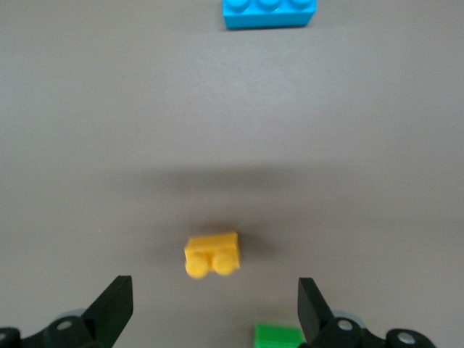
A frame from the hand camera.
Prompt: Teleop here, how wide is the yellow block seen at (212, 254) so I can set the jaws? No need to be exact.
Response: 65 mm.

